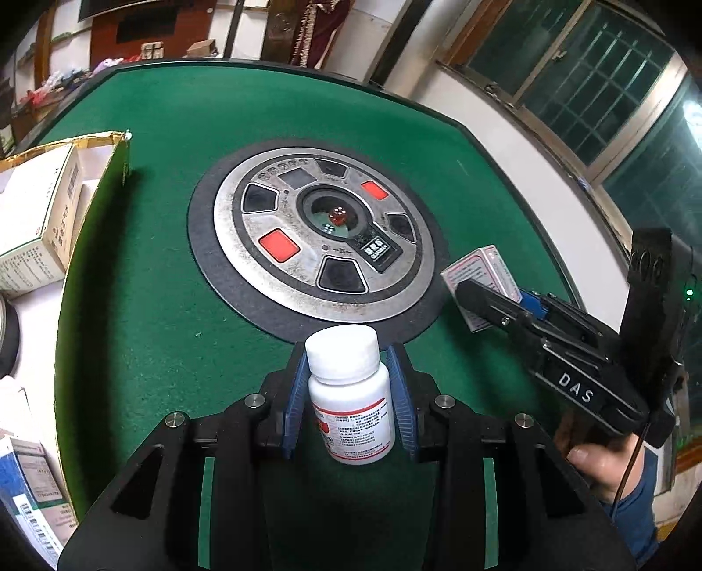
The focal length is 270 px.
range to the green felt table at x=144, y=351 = 10.7 centimeters
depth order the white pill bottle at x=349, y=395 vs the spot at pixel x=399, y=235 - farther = the spot at pixel x=399, y=235
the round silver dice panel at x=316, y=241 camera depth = 18.5 centimeters
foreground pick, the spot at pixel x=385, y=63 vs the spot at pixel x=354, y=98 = the spot at pixel x=354, y=98
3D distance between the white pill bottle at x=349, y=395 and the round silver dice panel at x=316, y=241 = 12.1 centimeters
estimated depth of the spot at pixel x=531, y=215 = 42.0 centimeters
